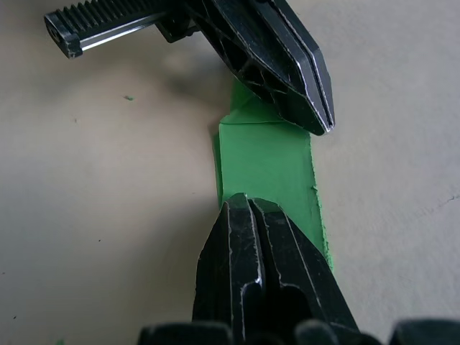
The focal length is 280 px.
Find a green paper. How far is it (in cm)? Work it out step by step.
Pixel: (264, 161)
Opposite edges: (217, 184), (312, 168)
Span in pixels = √((312 − 217)² + (184 − 168)²) = 96 px
Real span ≈ 3.8 cm
Depth = focal length × real span / span in pixels = 280 × 3.8 / 96 = 11.1 cm
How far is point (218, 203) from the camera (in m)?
0.106
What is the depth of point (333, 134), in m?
0.117
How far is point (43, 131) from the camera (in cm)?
12.0
